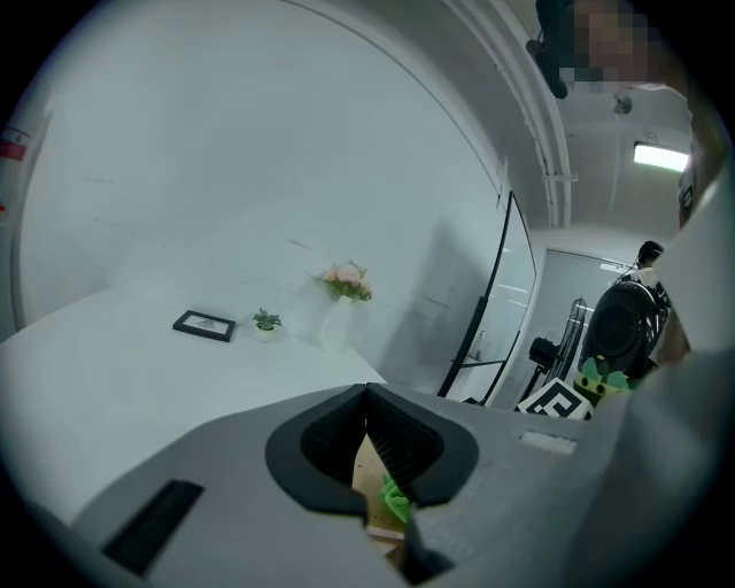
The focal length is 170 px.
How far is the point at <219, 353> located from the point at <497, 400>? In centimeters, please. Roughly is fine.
Roughly 326 centimeters
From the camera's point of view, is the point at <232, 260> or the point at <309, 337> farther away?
The point at <309, 337>
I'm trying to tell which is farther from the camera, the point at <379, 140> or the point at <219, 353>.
The point at <379, 140>
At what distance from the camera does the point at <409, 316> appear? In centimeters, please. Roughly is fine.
Roughly 90 centimeters
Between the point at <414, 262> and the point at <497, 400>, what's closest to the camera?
The point at <414, 262>
